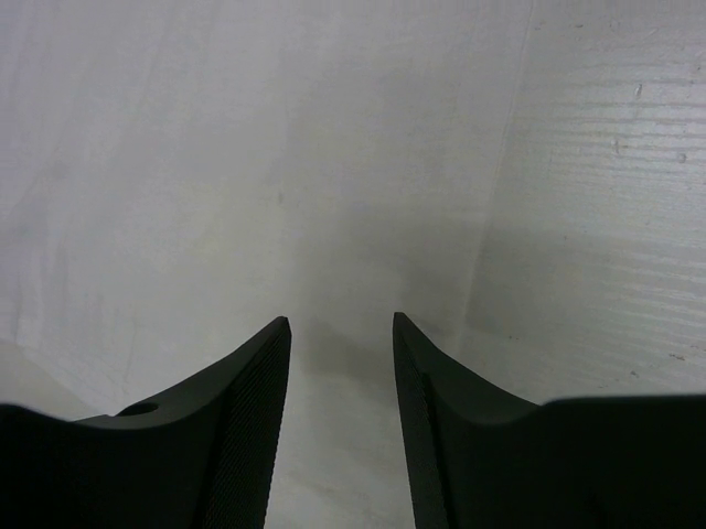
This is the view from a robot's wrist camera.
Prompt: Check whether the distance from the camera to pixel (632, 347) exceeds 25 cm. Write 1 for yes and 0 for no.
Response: 0

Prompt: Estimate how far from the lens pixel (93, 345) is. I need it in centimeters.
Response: 24.6 cm

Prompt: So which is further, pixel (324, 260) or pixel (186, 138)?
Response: pixel (186, 138)

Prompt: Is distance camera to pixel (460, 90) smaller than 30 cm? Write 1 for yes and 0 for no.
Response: 1

